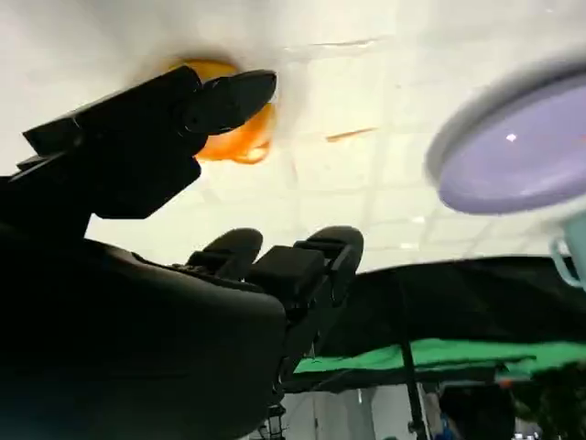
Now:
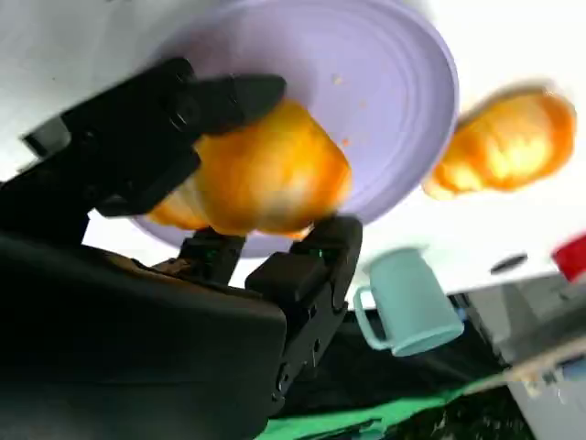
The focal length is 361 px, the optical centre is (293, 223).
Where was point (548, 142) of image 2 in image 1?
out of view
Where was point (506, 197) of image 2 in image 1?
out of view
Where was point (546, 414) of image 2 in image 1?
out of view
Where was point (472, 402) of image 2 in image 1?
out of view
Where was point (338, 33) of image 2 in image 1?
out of view
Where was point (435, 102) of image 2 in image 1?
out of view
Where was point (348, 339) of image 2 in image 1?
[513, 281]
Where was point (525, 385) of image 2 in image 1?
out of view
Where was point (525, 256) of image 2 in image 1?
out of view
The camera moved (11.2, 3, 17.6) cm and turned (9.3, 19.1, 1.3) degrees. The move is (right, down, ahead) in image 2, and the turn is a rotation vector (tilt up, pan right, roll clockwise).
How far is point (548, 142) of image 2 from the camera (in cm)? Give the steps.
Same point in image 1: out of view, so can't triangulate
Depth by eye ≈ 22.7 cm
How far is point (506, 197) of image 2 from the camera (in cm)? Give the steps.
Same point in image 1: out of view, so can't triangulate
Depth by eye ≈ 35.8 cm
